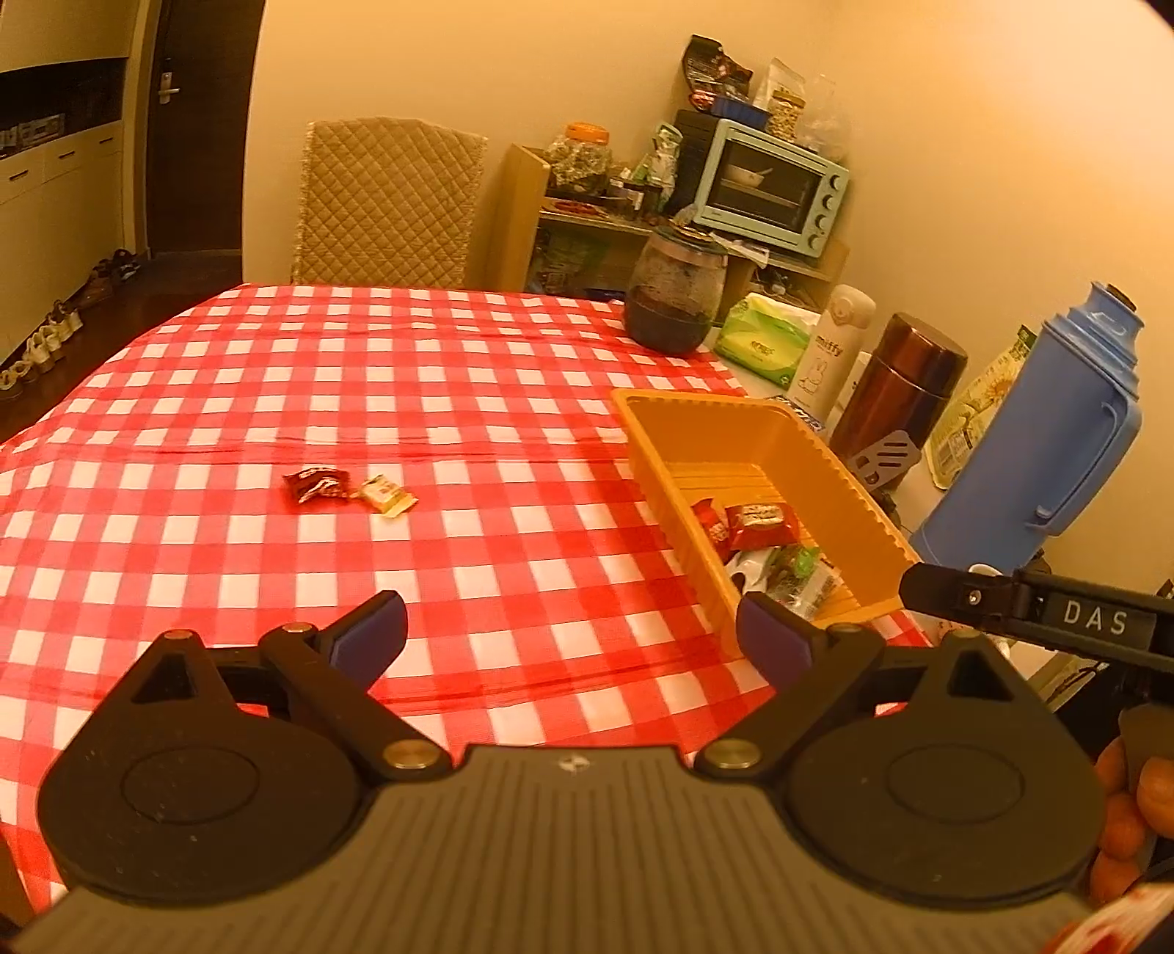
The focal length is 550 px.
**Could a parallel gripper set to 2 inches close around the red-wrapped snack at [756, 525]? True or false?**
True.

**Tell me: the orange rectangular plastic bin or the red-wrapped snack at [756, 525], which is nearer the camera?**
The red-wrapped snack.

